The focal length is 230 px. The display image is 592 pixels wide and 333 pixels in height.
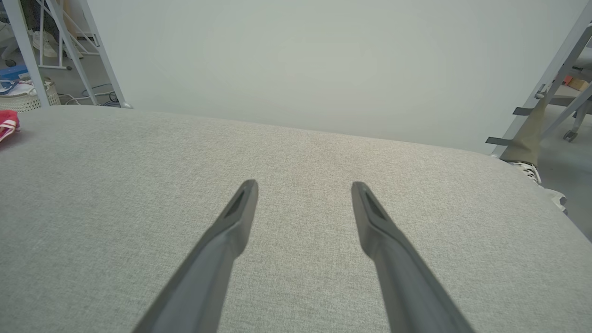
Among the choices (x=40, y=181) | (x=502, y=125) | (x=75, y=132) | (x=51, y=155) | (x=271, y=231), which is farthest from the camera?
(x=502, y=125)

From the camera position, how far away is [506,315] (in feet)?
0.662

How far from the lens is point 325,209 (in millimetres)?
280

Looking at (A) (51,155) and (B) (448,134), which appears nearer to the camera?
(A) (51,155)

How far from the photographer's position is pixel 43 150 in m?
0.343

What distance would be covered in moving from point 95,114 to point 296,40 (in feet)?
1.553

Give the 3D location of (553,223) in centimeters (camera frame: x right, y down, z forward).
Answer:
(35.9, 7.9, 30.6)

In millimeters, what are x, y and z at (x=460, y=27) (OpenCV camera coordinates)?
(361, -306, 491)

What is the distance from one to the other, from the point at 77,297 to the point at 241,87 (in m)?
0.587

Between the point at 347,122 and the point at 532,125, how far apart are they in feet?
1.872

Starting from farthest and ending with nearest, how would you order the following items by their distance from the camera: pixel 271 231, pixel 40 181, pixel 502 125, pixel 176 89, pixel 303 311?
1. pixel 176 89
2. pixel 502 125
3. pixel 40 181
4. pixel 271 231
5. pixel 303 311

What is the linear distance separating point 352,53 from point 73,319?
25.33 inches

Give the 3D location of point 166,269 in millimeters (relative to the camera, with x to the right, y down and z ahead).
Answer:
(-122, 97, 214)

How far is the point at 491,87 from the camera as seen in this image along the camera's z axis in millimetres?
553

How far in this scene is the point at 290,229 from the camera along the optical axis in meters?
0.255

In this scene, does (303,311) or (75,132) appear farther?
(75,132)

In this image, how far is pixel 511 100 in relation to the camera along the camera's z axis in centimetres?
56.2

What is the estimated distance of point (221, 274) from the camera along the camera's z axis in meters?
0.069

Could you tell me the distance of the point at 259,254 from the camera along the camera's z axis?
0.755 feet

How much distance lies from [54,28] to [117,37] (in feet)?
6.823

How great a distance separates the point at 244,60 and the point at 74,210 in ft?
1.662

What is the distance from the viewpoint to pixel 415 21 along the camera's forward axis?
1.644 ft
